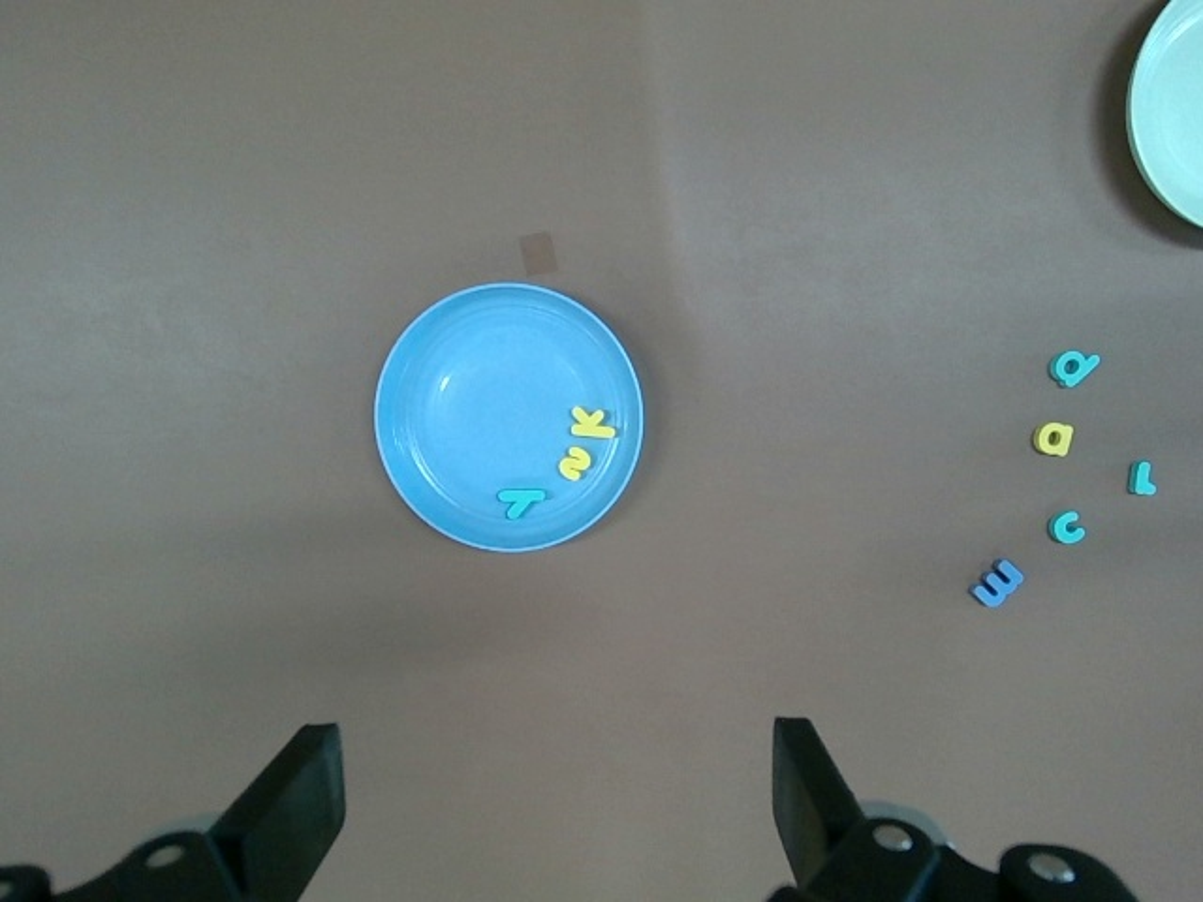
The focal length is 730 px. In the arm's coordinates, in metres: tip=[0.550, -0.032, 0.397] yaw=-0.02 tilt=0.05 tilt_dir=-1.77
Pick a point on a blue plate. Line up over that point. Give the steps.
Blue plate: pixel (508, 367)
Where the gripper would land: (598, 472)
Error right in the picture: about -0.066 m
Error up in the picture: about 0.081 m
Picture right, in the arm's axes = (cos(yaw), sin(yaw)) = (cos(-0.02), sin(-0.02)) = (1.000, -0.020)
Picture up, in the arm's axes = (-sin(yaw), cos(yaw)) = (0.020, 1.000)
Move = error right * picture right + error up * picture up = -0.066 * (1.000, -0.020) + 0.081 * (0.020, 1.000) = (-0.064, 0.082) m
Target = tip + move = (0.550, -0.032) + (-0.064, 0.082) = (0.486, 0.050) m
Distance to move = sqrt((-0.064)^2 + 0.082^2) = 0.104 m
Already lined up (within 0.02 m)? 0.104 >= 0.02, so no
